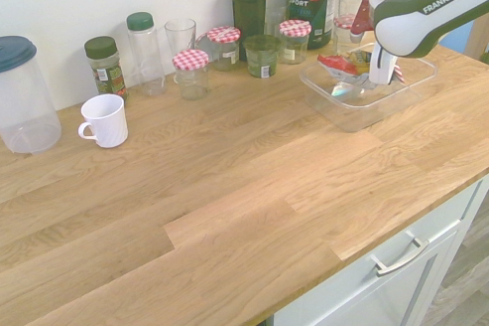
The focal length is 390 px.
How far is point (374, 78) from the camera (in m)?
0.71
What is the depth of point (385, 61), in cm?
67.3
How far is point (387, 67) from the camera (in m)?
0.68
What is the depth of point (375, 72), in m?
0.70
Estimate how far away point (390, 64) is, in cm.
67.3
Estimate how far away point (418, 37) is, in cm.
51.9
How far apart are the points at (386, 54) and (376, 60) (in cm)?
1.9
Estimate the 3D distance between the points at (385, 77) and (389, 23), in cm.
17.8
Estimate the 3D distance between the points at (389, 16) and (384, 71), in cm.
17.2
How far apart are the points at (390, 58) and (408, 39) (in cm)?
14.2
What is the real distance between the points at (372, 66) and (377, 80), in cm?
3.3
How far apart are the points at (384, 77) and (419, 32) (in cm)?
19.0
